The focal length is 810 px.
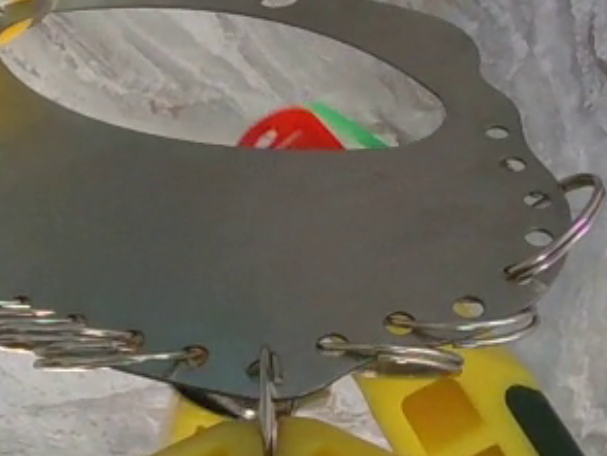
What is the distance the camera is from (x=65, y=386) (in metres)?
0.28

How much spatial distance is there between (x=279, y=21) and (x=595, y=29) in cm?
15.4

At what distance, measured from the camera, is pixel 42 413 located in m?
0.28

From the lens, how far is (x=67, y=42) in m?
0.23

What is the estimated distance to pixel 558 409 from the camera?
1.507 ft

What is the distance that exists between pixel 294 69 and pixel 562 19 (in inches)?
4.87

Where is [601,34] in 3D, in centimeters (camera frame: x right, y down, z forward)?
(12.5, -8.2, 34.3)

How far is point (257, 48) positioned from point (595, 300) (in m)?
0.25

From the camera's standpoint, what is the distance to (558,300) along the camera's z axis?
0.41 meters

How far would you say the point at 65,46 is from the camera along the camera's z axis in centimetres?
22.9

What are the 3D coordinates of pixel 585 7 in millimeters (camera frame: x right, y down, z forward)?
(115, -90, 331)

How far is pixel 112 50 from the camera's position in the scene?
237 mm

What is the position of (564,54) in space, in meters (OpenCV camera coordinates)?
(0.108, -0.072, 0.337)

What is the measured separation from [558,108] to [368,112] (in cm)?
9.9

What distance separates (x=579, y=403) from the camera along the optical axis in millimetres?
466

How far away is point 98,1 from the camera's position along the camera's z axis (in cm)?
22.8
